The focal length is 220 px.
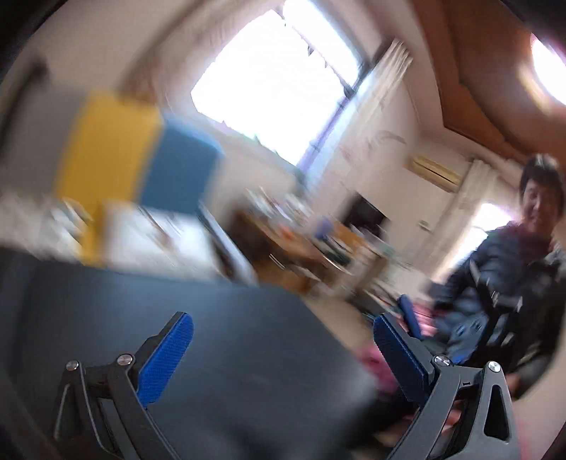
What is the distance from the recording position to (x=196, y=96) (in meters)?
0.899

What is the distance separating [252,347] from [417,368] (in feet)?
1.311

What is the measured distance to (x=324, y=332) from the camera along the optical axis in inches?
24.01

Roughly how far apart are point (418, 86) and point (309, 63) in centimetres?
135.3

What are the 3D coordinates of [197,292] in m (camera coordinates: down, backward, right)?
(0.091, -0.429, -0.179)

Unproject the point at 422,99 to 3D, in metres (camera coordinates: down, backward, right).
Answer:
(-1.654, -1.603, 1.548)

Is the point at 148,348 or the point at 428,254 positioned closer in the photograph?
the point at 148,348

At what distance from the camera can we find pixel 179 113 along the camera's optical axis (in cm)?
86.5

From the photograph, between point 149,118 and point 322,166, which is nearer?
point 149,118

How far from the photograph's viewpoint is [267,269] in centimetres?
139.0

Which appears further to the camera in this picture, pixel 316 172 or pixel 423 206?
pixel 423 206

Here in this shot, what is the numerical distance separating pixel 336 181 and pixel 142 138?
4.939 ft

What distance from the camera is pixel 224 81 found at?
93.2 centimetres

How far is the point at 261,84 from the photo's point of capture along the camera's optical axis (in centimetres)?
107.7

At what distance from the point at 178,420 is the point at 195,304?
23.4 cm

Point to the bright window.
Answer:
(279,81)

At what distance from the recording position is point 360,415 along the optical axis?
1.344ft

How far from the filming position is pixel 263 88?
110.3 centimetres
